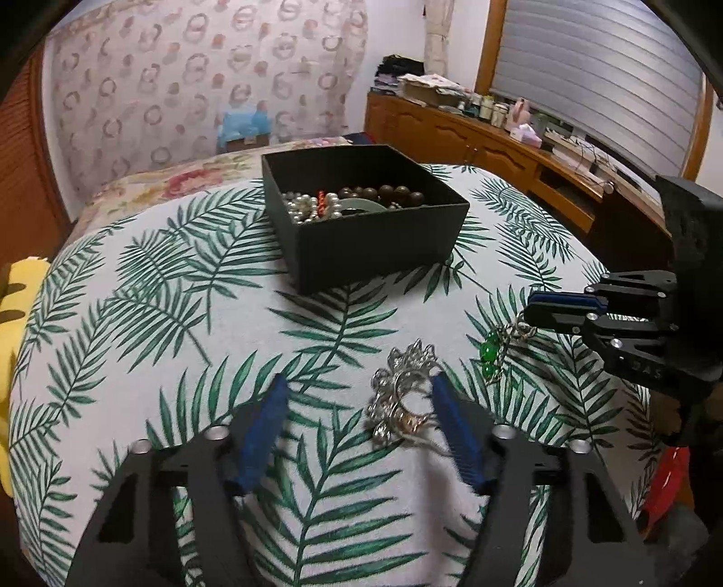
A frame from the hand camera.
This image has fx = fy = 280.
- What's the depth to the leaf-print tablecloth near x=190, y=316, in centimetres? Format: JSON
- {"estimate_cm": 15.9}
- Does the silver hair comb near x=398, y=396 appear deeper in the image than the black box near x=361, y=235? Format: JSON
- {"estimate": false}
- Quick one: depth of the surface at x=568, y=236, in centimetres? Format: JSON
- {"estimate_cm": 30.8}
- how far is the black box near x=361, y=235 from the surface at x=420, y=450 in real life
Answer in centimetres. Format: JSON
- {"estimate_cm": 12.3}
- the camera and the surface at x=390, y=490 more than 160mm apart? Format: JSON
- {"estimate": false}
